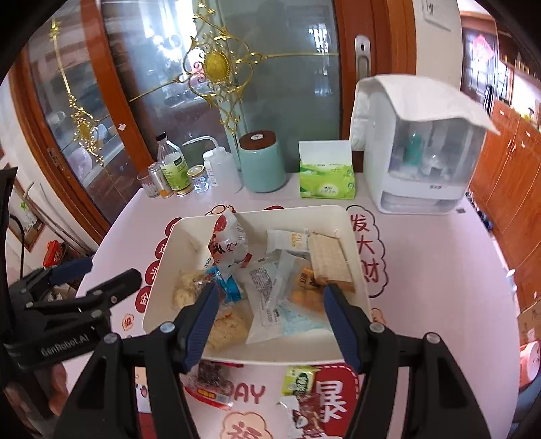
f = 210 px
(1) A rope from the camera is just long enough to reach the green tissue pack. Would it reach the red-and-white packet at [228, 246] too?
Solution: Yes
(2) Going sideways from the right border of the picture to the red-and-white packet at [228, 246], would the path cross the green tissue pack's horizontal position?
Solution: Yes
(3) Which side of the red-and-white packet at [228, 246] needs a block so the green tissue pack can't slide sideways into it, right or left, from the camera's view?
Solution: Right
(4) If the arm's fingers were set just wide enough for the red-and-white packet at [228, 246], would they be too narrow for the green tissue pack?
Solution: Yes
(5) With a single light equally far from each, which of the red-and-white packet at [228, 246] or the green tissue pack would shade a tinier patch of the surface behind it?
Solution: The red-and-white packet
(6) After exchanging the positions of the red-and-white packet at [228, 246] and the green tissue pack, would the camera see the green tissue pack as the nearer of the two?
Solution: Yes
